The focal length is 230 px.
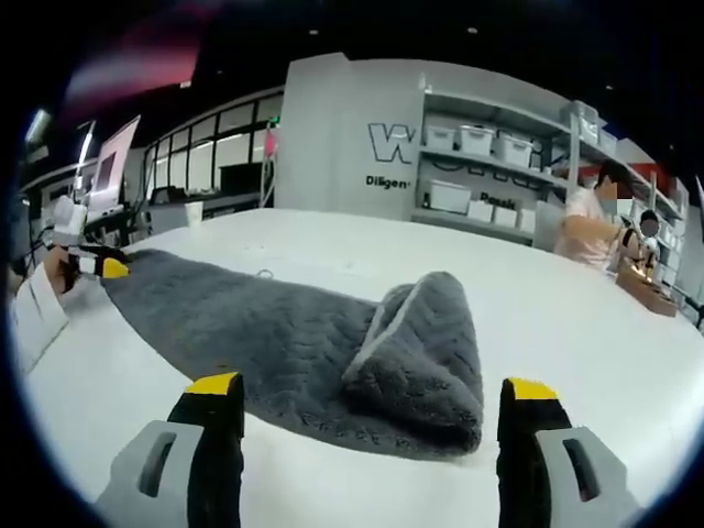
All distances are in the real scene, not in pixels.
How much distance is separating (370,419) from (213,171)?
505.9cm

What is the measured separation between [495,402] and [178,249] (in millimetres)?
643

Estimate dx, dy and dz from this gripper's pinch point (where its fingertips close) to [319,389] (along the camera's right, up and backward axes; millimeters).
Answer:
(-43, -23, -15)

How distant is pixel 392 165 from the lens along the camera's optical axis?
2.42 m

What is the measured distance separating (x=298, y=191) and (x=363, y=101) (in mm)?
1369

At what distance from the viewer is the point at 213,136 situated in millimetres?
3312

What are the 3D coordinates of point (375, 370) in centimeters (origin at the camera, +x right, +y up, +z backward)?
(0.6, -5.8, -13.2)

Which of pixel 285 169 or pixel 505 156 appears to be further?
pixel 285 169

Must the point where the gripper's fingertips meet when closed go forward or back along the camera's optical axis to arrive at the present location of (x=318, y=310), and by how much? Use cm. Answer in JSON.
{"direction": "forward", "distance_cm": 10.3}

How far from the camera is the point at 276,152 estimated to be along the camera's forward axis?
240.8cm

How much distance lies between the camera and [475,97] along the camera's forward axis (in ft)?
4.66

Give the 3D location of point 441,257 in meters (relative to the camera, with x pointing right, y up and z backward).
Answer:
(0.170, 0.037, -0.507)

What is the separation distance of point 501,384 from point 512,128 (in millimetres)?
2852

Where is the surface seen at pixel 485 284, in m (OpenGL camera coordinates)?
(0.215, -0.018, -0.381)

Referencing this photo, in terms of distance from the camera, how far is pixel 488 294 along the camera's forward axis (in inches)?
13.54

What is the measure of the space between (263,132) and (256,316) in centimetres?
412.9

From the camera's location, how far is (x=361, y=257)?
45.2 centimetres

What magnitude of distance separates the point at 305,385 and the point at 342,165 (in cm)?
273.3

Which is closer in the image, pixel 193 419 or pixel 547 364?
pixel 193 419

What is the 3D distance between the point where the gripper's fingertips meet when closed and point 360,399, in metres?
0.03

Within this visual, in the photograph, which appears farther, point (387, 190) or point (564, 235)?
point (387, 190)

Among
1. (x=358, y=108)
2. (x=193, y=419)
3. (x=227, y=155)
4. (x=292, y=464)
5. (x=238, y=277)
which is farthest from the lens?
(x=227, y=155)

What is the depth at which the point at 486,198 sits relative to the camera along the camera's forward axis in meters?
2.26

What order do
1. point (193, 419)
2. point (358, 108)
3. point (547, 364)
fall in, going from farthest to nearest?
point (358, 108) > point (547, 364) > point (193, 419)

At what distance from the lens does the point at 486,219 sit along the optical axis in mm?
1923

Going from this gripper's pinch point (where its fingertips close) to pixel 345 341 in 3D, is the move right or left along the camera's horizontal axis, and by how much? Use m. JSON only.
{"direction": "left", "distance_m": 0.028}

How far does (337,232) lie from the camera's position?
63.9 centimetres
